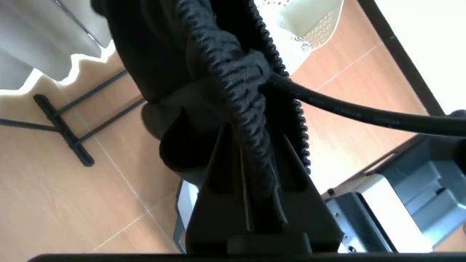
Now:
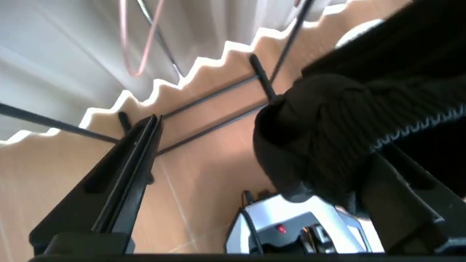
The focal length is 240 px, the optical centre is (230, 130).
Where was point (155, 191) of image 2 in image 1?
[97, 171]
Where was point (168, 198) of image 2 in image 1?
[113, 176]
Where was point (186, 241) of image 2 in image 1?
[141, 213]
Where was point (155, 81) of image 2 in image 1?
[73, 56]
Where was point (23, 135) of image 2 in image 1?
out of view
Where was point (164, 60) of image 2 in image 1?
[72, 28]
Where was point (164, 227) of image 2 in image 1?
[115, 205]
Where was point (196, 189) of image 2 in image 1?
[142, 161]
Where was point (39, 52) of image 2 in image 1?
out of view
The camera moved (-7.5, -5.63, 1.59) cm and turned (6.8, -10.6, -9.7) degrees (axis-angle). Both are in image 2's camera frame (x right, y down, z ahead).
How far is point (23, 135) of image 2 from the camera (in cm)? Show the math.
In image 1: out of view, so can't triangulate
Depth ≈ 121.4 cm
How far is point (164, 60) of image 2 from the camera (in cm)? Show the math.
In image 1: (72, 28)
Lens distortion: small
Corrected for the turn = (72, 28) rotated by (-6.8, 10.6, 9.7) degrees = (148, 49)
Shift in x = 148 - 164 = -16 px
Pixels from centre = 148 - 230 = -82 px
Depth = (focal length × move right - pixels from centre × move ahead) / shift = (240 × (-7.5) - (-82) × 1.59) / (-16) = (-1800 - (-130.38)) / (-16) = -1669.62 / (-16) = 104.4 cm
